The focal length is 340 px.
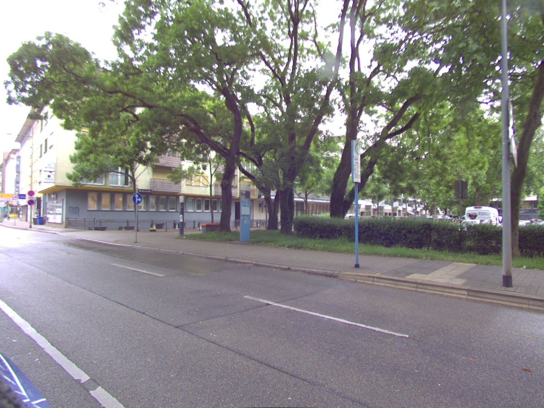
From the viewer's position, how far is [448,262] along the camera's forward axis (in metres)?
9.74

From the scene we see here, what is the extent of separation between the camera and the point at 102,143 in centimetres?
2271

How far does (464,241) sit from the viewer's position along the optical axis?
12.9 metres

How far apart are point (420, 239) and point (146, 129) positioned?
20513 millimetres

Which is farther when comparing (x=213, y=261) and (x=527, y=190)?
(x=527, y=190)

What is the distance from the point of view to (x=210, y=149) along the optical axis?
24305 mm

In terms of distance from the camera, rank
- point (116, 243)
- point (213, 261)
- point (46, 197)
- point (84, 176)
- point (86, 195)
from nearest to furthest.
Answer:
point (213, 261) → point (116, 243) → point (84, 176) → point (86, 195) → point (46, 197)

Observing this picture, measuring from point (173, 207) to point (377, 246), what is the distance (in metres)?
32.4

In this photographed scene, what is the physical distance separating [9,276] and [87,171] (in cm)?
1899

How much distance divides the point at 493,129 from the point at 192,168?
28013 mm

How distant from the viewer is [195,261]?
11668mm

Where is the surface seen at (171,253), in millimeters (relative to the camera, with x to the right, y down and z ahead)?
(-4180, 1978, 14208)

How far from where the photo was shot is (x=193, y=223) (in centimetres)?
4336

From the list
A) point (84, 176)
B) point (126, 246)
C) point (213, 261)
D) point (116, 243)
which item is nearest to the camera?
point (213, 261)

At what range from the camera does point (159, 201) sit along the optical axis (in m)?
39.9

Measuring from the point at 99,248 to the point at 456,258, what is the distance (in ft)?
48.6

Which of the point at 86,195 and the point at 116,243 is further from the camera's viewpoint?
the point at 86,195

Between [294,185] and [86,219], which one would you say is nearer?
[294,185]

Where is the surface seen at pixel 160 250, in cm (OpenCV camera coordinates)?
(-486, 198, 1492)

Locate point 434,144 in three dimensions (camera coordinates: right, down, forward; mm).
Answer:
(11542, -4133, 23840)

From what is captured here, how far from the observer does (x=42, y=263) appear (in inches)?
411

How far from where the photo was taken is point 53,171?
31.0m

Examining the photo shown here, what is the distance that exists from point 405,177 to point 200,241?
1333cm
